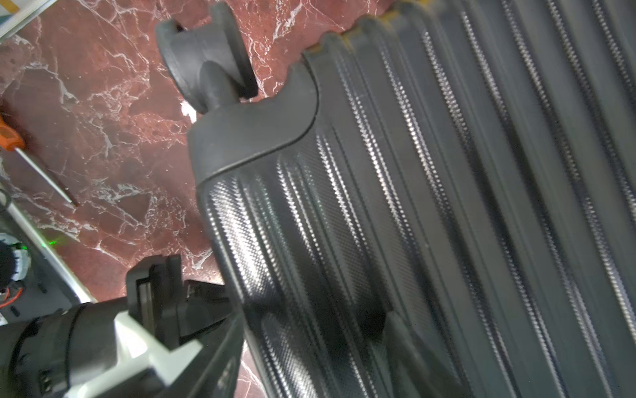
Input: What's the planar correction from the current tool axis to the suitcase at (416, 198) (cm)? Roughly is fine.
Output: right 4 centimeters / up 4 centimeters
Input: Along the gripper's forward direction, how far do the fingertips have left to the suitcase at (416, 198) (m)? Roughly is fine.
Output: roughly 0.02 meters
